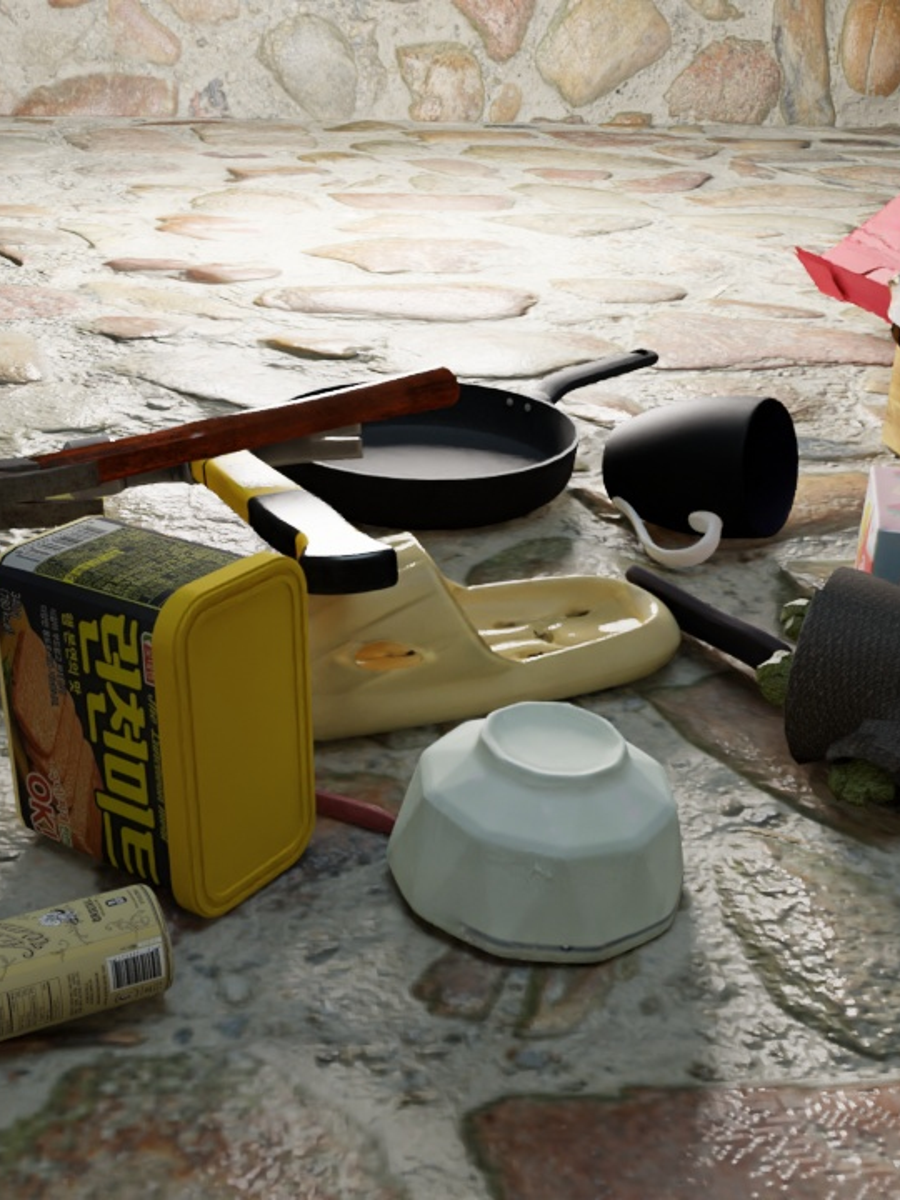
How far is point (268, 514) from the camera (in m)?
0.753
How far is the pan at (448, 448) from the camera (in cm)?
104.6
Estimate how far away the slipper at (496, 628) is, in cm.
73.6
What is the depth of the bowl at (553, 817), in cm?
58.8
